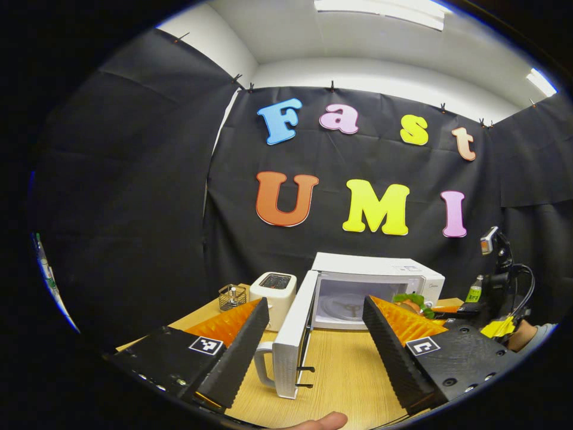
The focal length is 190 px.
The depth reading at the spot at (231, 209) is 0.918m.
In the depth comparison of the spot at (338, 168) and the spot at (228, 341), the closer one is the spot at (228, 341).
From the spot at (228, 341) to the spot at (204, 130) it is 1.025m.
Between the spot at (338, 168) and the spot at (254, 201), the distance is 0.452m.
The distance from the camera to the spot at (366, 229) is 0.826m.
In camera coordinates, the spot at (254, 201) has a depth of 0.915m.
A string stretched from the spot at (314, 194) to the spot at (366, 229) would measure 0.310m.
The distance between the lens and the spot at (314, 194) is 0.889m.
